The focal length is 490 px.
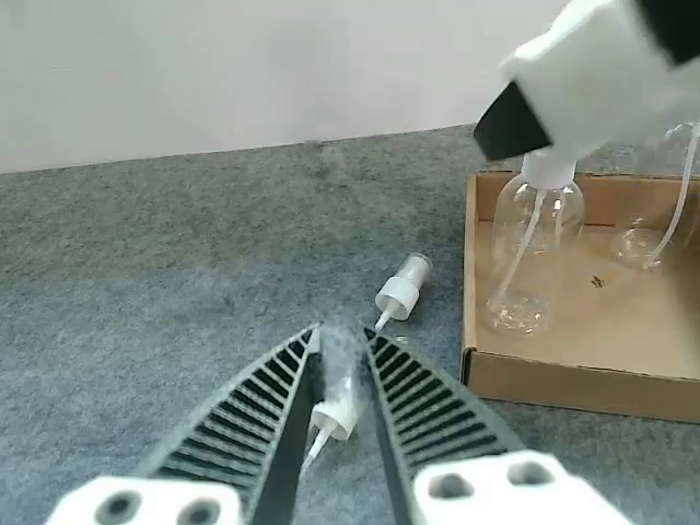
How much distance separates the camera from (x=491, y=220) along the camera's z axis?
14.05 inches

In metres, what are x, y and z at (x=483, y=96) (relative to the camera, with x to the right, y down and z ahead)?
(0.119, -0.146, 0.439)

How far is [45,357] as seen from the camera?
1.001 feet

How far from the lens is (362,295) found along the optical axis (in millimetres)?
317

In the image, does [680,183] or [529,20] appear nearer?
[680,183]

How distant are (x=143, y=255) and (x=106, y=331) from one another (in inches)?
2.76

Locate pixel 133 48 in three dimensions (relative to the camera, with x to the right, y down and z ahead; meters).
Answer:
(-0.175, -0.173, 0.403)

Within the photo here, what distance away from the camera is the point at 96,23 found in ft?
1.278

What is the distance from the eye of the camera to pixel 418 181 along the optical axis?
402 mm

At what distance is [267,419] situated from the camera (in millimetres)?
99

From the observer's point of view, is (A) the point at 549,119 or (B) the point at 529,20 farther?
(B) the point at 529,20

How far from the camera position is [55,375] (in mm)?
294

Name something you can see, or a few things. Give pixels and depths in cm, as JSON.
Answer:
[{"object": "box", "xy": [569, 376], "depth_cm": 22.7}, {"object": "pale wall", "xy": [219, 65], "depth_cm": 41.4}]

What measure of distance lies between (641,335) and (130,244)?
0.348 m

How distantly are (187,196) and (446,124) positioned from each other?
240 millimetres

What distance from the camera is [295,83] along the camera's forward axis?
42.6 centimetres

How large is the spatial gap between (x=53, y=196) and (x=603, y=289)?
1.439 ft

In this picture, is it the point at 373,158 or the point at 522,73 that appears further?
the point at 373,158
